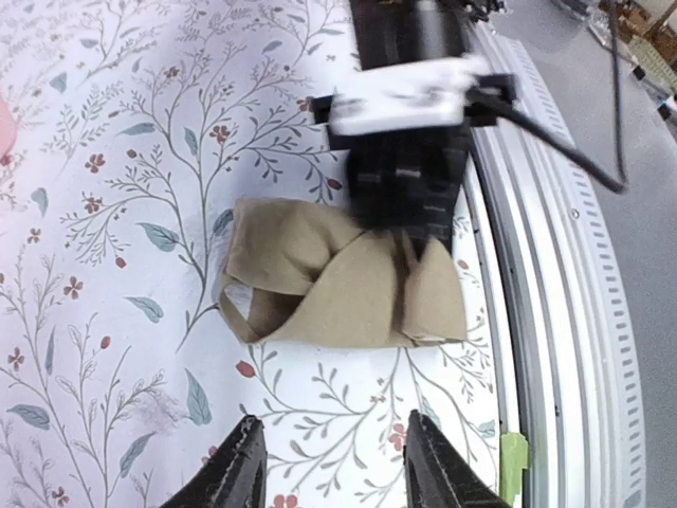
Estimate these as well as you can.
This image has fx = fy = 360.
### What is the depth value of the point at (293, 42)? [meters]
0.301 meters

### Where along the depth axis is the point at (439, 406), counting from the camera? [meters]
0.196 meters

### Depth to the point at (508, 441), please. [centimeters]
20.6 centimeters

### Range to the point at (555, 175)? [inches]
11.6 inches

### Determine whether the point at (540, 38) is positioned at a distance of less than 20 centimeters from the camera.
nope

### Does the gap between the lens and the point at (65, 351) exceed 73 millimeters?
yep

